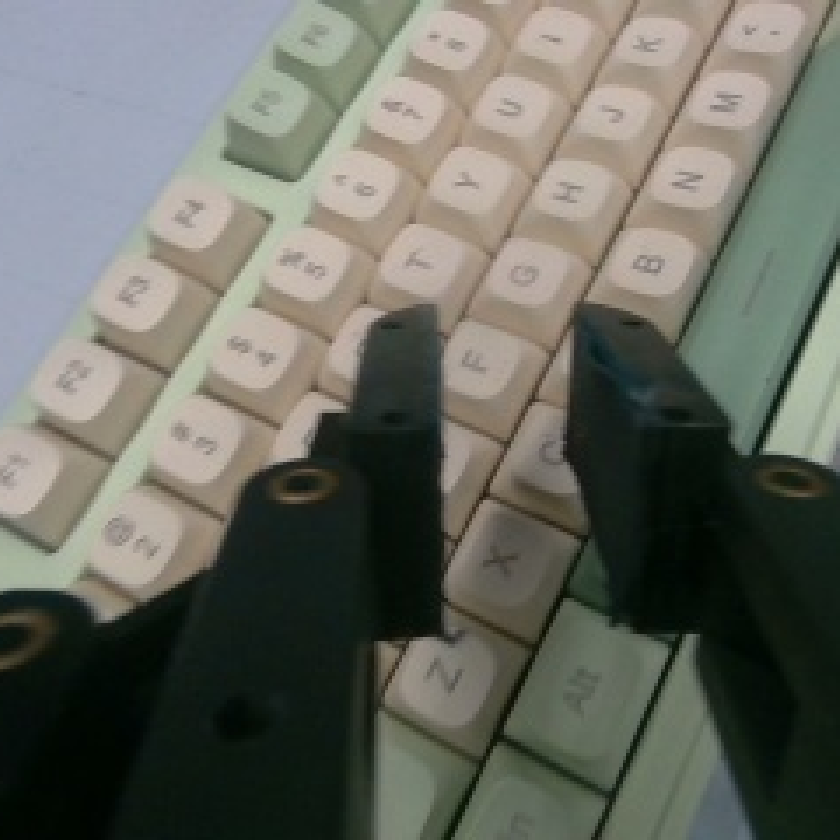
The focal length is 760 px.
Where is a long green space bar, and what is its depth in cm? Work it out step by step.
Location: (789, 229)
Edge pixels: (743, 209), (837, 248)
Size in the image = √((837 − 743)² + (248 − 209)²) = 102 px
Real size ≈ 1.7 cm
Distance from the camera = focal length × real size ÷ size in the image = 760 × 1.7 ÷ 102 = 12.7 cm
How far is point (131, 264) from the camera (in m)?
0.14
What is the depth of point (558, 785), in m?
0.10
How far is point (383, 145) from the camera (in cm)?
14.9
